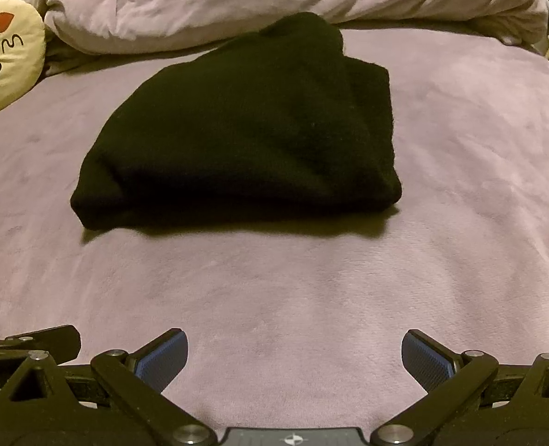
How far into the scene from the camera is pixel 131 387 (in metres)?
0.07

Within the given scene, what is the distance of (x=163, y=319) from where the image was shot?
0.23 meters

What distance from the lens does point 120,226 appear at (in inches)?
11.48

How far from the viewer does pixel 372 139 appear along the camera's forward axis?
25.3cm

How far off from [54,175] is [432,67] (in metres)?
0.56

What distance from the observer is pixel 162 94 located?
32.0cm

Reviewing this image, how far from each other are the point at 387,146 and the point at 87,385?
0.25 m

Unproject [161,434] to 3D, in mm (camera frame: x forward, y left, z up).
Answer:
(51, 21, -38)

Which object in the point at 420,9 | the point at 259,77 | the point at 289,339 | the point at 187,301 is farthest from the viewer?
the point at 420,9

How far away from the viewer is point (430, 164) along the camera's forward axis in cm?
31.1

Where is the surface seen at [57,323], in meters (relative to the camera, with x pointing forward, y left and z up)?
(0.232, 0.179, -0.078)

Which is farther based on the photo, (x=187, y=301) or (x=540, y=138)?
(x=540, y=138)

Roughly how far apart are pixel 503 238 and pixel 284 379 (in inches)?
8.26

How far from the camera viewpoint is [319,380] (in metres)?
0.19

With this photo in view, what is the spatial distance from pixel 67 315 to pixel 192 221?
0.438 ft

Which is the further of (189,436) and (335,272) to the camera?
(335,272)

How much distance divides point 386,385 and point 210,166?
19.7 centimetres

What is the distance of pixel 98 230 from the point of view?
29.5 centimetres

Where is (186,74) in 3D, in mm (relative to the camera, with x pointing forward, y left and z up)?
(353, 99, 167)

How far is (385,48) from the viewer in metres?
0.52

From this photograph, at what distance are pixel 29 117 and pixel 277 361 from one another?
66.4 centimetres

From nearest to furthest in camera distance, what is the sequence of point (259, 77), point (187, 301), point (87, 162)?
point (187, 301) → point (87, 162) → point (259, 77)

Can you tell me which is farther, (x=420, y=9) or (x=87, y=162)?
(x=420, y=9)
